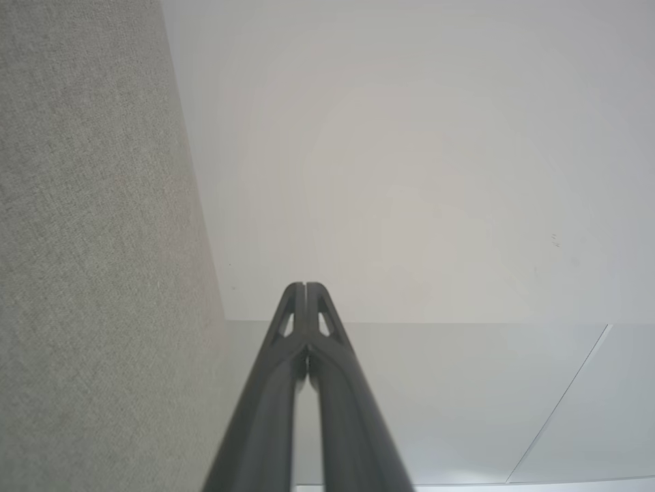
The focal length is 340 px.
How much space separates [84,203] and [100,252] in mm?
30

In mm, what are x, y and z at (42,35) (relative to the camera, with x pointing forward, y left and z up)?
(148, 137, 101)

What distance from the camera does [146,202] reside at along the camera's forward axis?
0.24m

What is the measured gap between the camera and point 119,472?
214mm

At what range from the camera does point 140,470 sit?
0.24 meters

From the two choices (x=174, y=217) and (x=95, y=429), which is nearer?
(x=95, y=429)

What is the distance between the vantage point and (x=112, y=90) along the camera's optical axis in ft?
0.68

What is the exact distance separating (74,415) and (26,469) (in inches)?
1.22

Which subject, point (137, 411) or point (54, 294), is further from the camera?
point (137, 411)

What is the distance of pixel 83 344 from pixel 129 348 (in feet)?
0.15

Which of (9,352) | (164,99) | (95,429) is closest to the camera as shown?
(9,352)

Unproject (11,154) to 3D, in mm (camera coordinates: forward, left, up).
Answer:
(135, 136, 39)

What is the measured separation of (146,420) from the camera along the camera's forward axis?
0.25 meters

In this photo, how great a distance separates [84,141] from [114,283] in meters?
0.09

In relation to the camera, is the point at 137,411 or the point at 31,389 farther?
the point at 137,411

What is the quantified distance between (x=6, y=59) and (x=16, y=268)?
3.54 inches

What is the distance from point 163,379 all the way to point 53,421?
0.375ft

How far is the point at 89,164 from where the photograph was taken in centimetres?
18.3

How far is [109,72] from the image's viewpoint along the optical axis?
20.2 cm

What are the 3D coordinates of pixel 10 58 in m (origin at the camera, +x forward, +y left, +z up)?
(0.132, 0.137, 0.081)

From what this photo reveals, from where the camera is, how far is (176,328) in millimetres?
295

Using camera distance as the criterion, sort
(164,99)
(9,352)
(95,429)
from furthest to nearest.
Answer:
(164,99)
(95,429)
(9,352)

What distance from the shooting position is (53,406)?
0.16 metres
